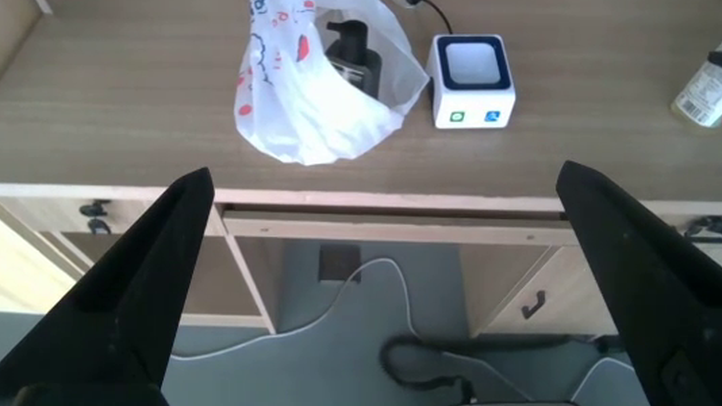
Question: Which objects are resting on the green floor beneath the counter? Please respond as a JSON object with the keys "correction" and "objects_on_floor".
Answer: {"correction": "The floor is grey, not green.", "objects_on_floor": ["light-coloured cable", "black cable"]}

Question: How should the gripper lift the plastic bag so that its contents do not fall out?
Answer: It should gather the bag around its open top, grip it gently and lift it slowly while keeping it upright.

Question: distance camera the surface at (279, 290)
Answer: 112.2 centimetres.

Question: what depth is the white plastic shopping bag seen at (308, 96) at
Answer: 46.6 centimetres.

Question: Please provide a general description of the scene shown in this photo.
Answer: The photo looks down on a wood-grain counter that holds a white plastic bag with a dark bottle inside, a white box-shaped device and, at the right edge, a small container with a dark cap. Below the counter are wooden cabinet units with dark handles and a grey floor crossed by cables. Two black gripper fingers extend into the view from the lower corners.

